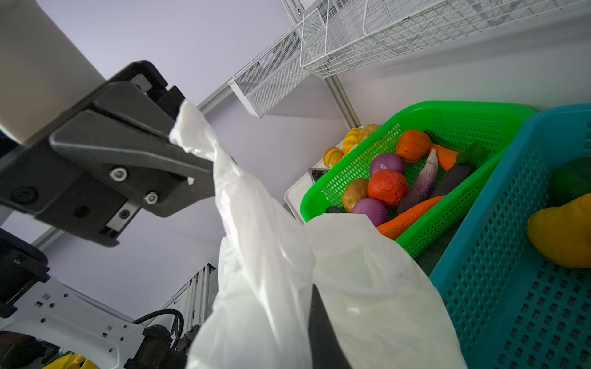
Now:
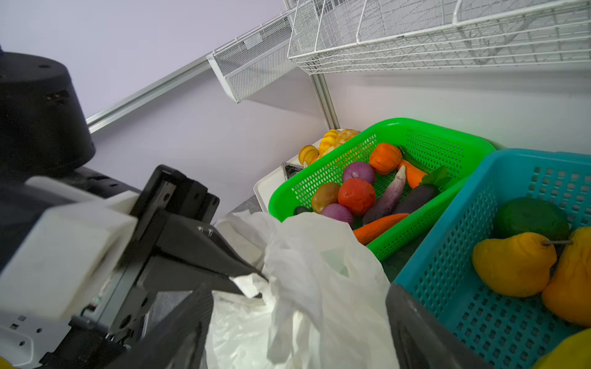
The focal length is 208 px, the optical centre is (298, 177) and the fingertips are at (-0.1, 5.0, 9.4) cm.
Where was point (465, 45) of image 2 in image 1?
[474, 10]
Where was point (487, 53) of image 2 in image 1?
[500, 12]
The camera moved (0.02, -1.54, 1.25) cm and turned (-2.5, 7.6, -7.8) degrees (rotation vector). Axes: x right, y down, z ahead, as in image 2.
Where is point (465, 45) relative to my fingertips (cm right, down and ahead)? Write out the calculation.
In image 1: (474, 10)
Lens distortion: small, but non-square pixels can throw off triangulation
Depth ≈ 17.8 cm
Right of the camera ≈ 14.3 cm
Down from the camera ≈ -10.6 cm
Offset = (right, down, depth) − fingertips = (14.3, -10.6, 17.8) − (-0.1, 5.0, 9.4) = (14.4, -15.6, 8.4) cm
If I closed now, would that point be between the fingertips? no
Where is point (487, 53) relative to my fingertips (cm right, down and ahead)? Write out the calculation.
In image 1: (500, 12)
Lens distortion: small, but non-square pixels can throw off triangulation
Depth ≈ 17.8 cm
Right of the camera ≈ 16.2 cm
Down from the camera ≈ -10.0 cm
Offset = (right, down, depth) − fingertips = (16.2, -10.0, 17.8) − (-0.1, 5.0, 9.4) = (16.3, -15.0, 8.4) cm
If I closed now, would that point be between the fingertips? no
